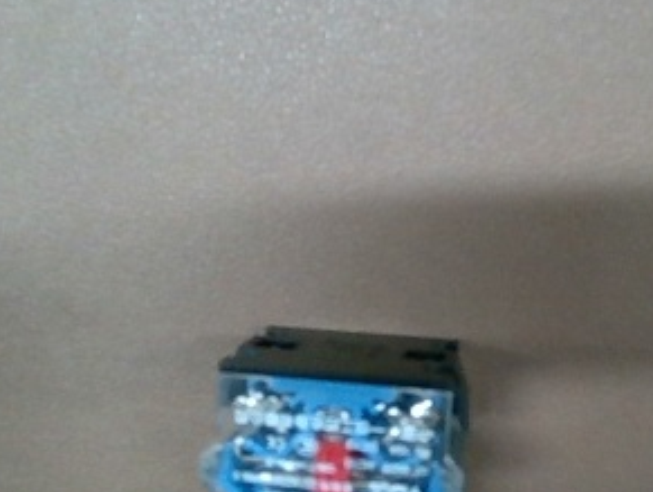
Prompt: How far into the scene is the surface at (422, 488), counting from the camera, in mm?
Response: About 117 millimeters.

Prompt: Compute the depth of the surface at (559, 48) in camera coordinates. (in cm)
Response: 13.1 centimeters, roughly.

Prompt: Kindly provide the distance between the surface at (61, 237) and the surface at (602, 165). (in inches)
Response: About 3.5 inches.

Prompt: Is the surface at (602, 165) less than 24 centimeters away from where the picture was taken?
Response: Yes.

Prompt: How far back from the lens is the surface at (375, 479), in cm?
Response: 11.8 centimeters or so.

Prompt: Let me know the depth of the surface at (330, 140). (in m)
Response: Its depth is about 0.140 meters.

